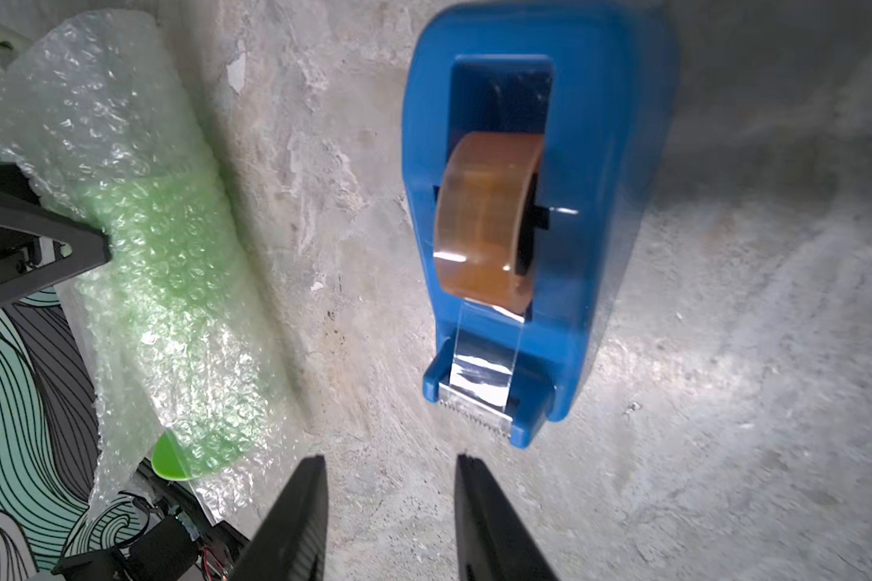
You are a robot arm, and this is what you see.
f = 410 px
The lateral offset of the blue tape holder at (601, 174) from the gripper fingertips is 44 mm to the right.
In camera coordinates, the blue tape holder at (601, 174) has a depth of 81 mm.
